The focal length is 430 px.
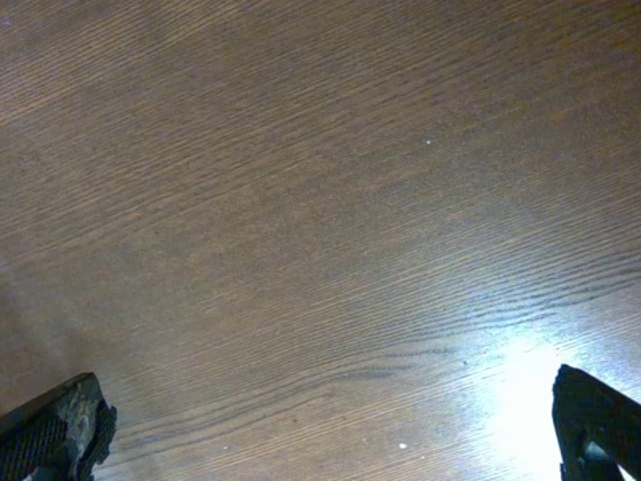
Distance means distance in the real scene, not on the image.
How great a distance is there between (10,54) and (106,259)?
0.15m

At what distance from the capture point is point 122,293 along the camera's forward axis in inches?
12.43

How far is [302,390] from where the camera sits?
32.7 centimetres

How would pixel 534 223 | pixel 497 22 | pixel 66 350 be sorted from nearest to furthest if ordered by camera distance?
pixel 497 22, pixel 534 223, pixel 66 350

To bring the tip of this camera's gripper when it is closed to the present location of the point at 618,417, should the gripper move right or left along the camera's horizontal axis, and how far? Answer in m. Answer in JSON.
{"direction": "right", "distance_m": 0.052}

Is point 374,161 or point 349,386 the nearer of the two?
point 374,161

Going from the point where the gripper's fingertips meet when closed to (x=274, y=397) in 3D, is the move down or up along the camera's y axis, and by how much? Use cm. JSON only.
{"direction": "down", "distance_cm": 8.5}

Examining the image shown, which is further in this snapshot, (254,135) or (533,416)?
(533,416)

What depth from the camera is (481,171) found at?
297mm

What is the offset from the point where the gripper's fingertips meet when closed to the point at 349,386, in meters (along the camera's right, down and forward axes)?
(0.024, 0.075, 0.231)

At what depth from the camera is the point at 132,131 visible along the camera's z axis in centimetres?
29.6

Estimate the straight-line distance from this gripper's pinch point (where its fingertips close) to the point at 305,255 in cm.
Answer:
21.5

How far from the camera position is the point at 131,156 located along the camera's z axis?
0.980ft

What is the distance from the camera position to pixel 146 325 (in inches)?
12.58

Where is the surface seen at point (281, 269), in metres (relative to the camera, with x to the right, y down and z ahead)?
(-0.028, 0.021, 0.311)

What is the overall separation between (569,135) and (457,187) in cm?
8.1

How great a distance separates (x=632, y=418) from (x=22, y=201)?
14.12 inches

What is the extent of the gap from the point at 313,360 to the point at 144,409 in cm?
13.7

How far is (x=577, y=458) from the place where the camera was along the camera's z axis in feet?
0.27

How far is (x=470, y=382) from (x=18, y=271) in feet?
1.13

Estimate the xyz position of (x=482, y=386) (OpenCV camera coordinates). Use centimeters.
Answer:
(12.0, 10.9, 32.4)

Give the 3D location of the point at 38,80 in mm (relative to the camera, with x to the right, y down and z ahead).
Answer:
(-194, -110, 291)

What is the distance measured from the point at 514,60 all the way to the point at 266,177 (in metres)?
0.18

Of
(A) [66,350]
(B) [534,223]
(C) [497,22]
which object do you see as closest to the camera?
(C) [497,22]

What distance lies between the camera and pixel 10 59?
0.946ft

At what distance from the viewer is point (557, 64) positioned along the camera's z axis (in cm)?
28.4

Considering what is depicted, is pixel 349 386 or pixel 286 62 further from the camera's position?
pixel 349 386
